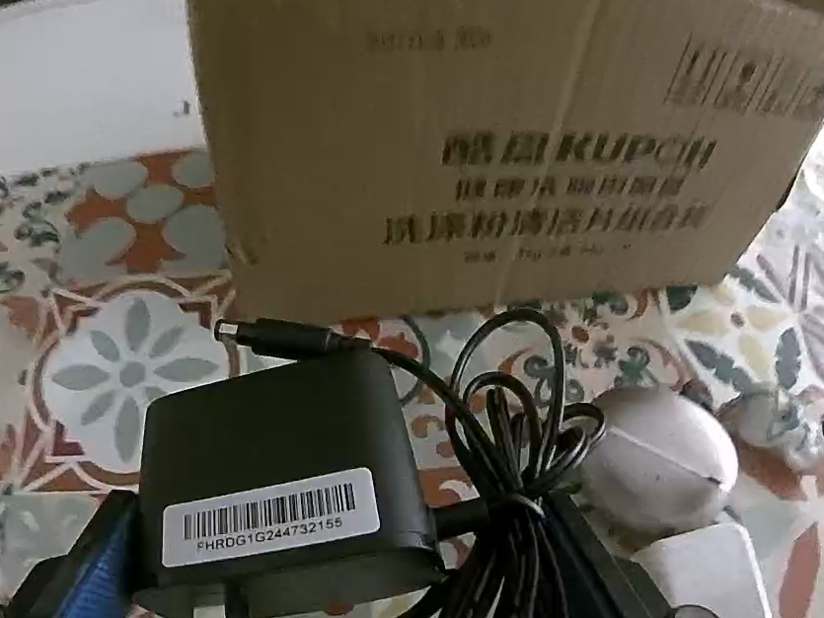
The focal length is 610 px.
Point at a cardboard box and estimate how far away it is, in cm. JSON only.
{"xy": [473, 83], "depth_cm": 15.0}
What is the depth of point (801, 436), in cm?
19.2
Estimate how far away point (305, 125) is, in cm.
15.7
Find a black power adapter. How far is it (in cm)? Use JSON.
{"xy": [281, 489], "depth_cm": 9.8}
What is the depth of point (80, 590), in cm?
7.9
